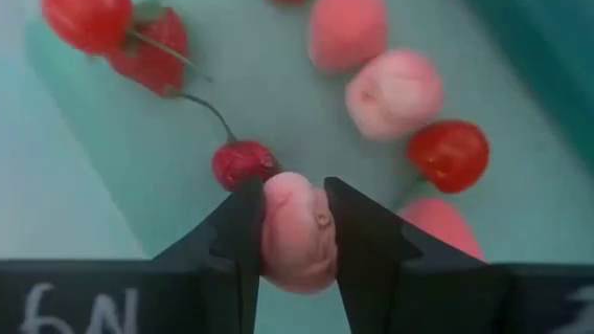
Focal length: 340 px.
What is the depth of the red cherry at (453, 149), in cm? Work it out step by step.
Actual span: about 2.5 cm
Endpoints: (426, 177), (477, 126)
Span in the image = sqrt((477 - 426)^2 + (177 - 126)^2) = 72 px
Depth = focal length * actual span / span in the image = 340 * 2.5 / 72 = 11.8 cm
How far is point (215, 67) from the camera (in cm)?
14.7
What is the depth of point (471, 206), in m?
0.133
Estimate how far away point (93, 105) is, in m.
0.154
